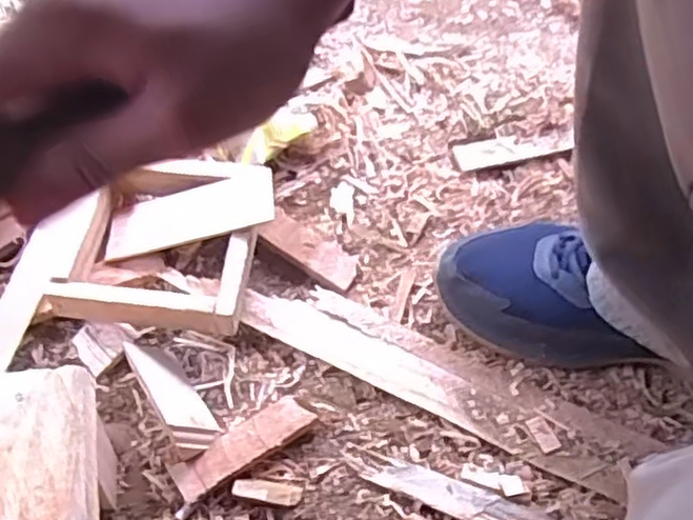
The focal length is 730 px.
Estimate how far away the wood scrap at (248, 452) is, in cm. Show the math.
Opposite edges: (177, 488), (305, 408)
Real size ~ 11.3 cm
Apparent size = sqrt((305 - 177)**2 + (488 - 408)**2) = 151 px
Depth = focal length * real size / apparent size = 730 * 11.3 / 151 = 54.6 cm
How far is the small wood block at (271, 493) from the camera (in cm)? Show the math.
Opposite edges: (231, 487), (302, 497)
Real size ~ 5.2 cm
Apparent size = sqrt((302 - 231)**2 + (497 - 487)**2) = 72 px
Depth = focal length * real size / apparent size = 730 * 5.2 / 72 = 52.7 cm
